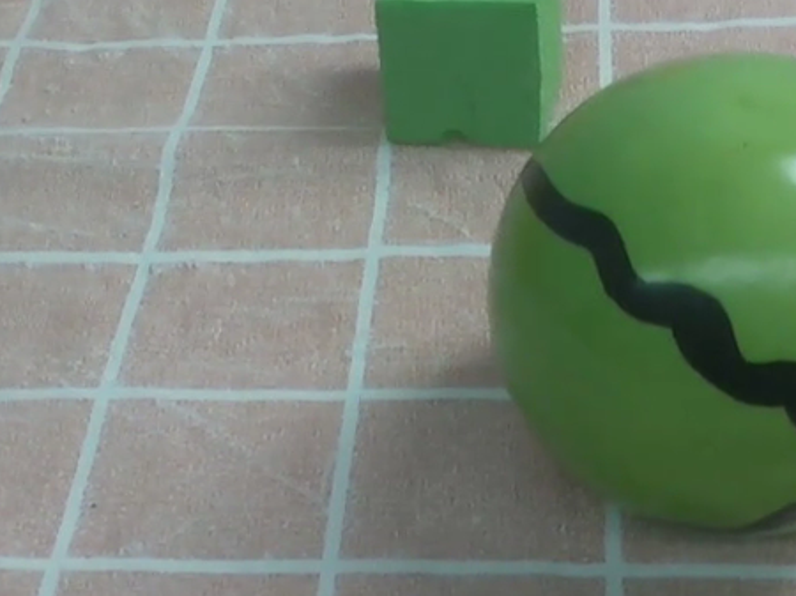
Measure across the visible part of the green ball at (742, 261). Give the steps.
Real span ≈ 7.4 cm
Endpoints: (701, 527), (774, 56)
Apparent span = √((774 - 701)² + (527 - 56)²) = 477 px
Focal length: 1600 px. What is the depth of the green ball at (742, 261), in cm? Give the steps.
Distance = focal length · real span / apparent span = 1600 · 7.4 / 477 = 24.8 cm
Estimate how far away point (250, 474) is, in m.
0.29
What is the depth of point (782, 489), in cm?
24.2
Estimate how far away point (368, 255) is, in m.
0.34
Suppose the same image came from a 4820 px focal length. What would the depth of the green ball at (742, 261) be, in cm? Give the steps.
Distance = focal length · real span / apparent span = 4820 · 7.4 / 477 = 74.8 cm
